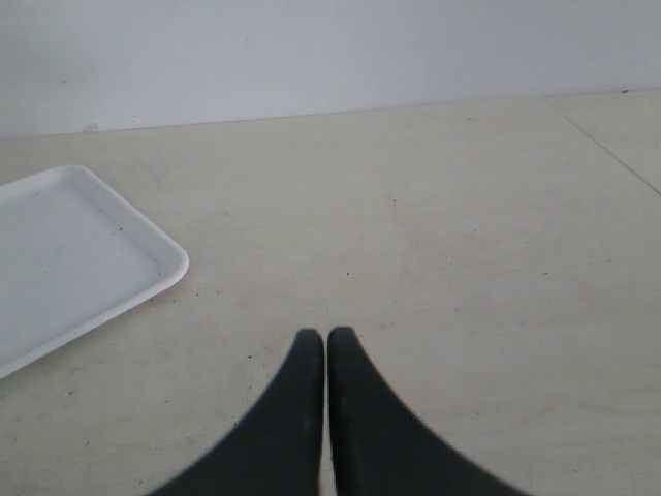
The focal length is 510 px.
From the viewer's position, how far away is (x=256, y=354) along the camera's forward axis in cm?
34.9

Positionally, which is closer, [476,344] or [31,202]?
[476,344]

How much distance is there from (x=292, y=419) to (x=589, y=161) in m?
0.573

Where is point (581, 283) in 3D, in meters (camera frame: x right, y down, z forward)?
(0.197, 0.047, 0.400)

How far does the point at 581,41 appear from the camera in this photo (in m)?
0.675

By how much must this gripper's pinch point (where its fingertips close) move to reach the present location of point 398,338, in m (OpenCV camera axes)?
(0.047, 0.047, 0.238)

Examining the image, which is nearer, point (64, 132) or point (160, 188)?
point (160, 188)

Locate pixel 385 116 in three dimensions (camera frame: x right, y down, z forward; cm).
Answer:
(7.6, -14.4, 68.5)

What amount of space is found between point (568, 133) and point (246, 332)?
472 mm

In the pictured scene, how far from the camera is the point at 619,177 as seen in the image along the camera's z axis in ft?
1.748

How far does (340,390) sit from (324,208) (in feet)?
1.360

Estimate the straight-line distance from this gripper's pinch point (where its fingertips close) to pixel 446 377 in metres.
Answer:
0.232

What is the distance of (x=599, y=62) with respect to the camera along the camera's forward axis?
69.7 centimetres

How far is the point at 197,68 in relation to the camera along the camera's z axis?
635 millimetres

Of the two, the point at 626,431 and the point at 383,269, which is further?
the point at 383,269

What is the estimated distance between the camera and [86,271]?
429 mm

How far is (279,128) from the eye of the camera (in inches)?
25.97

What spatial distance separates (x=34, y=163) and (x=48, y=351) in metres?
0.330

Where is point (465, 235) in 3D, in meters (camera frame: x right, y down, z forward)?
(0.122, 0.011, 0.457)

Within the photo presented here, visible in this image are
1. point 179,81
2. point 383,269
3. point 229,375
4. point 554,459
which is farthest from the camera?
point 179,81

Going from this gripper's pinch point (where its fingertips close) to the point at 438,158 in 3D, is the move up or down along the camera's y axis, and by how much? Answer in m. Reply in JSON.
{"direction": "up", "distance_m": 0.107}

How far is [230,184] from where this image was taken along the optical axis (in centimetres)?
54.5

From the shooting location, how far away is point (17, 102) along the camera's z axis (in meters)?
0.635

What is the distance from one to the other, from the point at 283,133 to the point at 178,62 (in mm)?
153

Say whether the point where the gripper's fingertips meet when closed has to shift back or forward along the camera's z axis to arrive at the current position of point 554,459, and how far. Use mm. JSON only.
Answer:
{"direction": "forward", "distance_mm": 163}

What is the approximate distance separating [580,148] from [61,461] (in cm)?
57.7

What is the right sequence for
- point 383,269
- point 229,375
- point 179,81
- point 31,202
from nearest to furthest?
point 229,375
point 383,269
point 31,202
point 179,81
